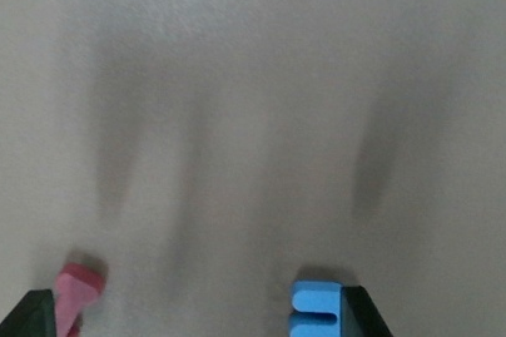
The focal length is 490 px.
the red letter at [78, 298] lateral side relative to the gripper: Left
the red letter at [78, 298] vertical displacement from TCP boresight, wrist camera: 8 mm down
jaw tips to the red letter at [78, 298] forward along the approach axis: 13 mm
